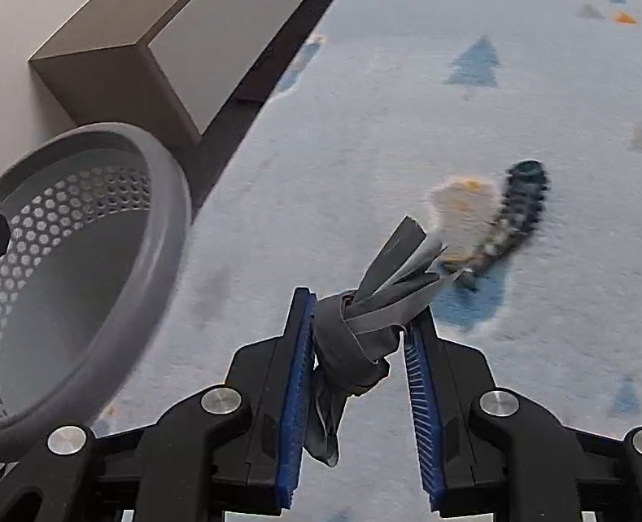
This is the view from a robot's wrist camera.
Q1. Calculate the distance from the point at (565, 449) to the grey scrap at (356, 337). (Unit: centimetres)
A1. 5.0 cm

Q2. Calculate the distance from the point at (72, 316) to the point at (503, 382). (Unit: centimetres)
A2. 43.1 cm

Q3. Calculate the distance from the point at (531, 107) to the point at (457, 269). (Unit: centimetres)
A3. 11.7 cm

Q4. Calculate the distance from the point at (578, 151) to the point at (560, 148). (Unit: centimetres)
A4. 1.0 cm

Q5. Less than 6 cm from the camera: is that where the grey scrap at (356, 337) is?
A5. no

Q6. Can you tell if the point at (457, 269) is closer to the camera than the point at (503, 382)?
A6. no

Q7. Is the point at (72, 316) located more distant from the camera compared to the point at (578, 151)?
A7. yes

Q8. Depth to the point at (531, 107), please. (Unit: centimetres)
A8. 26.4 cm

